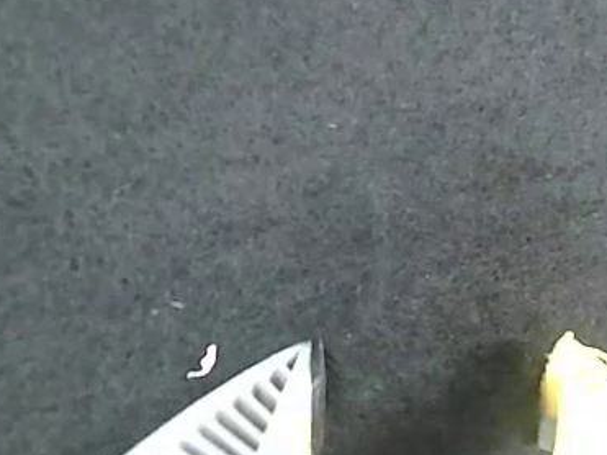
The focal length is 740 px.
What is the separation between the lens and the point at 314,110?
0.364 feet

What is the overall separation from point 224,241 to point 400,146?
0.100 ft

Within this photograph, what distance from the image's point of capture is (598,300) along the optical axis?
0.418ft

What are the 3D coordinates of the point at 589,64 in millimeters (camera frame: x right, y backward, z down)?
(47, -118, -26)

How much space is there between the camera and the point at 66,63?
0.103 metres

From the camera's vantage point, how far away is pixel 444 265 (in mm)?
120

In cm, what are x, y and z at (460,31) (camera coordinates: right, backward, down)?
(2.4, -11.2, -3.0)

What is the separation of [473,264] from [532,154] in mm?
20

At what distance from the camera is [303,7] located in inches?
4.22

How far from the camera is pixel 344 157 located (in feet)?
0.372

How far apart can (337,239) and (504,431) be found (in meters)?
0.046

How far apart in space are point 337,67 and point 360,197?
0.020m

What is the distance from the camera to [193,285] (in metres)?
0.113

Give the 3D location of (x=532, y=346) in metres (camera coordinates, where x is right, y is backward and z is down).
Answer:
(0.039, -0.127, 0.020)

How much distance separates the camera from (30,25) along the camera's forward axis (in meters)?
0.101

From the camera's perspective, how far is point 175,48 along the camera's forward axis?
0.346 ft

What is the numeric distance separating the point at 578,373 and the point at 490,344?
0.020 meters
